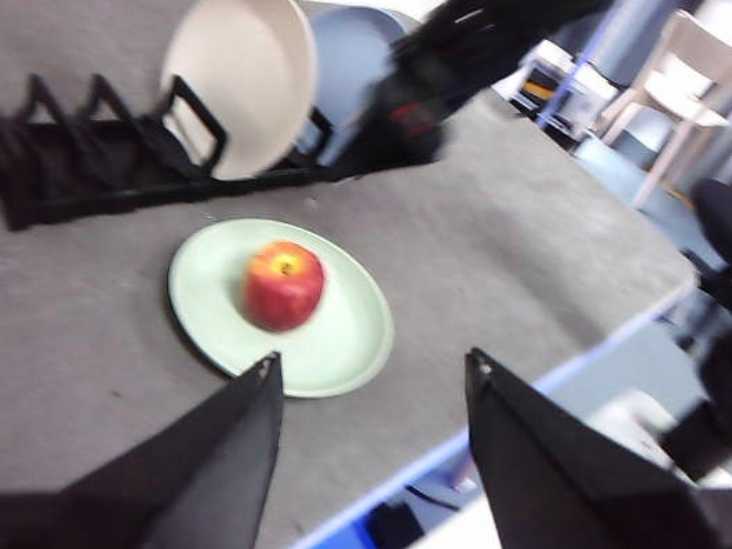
In image coordinates, the gripper lies on the following side of the apple: right.
Compared with the jaws, the green plate at (342, 346) is further to the left in the image.
